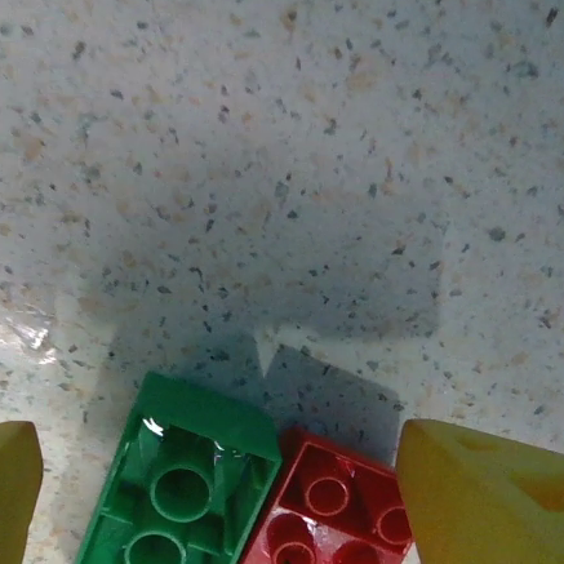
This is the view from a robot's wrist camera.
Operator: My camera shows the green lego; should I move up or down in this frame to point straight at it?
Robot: down
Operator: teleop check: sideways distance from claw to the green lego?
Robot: left by 4 mm
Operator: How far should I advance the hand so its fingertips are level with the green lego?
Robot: 5 mm
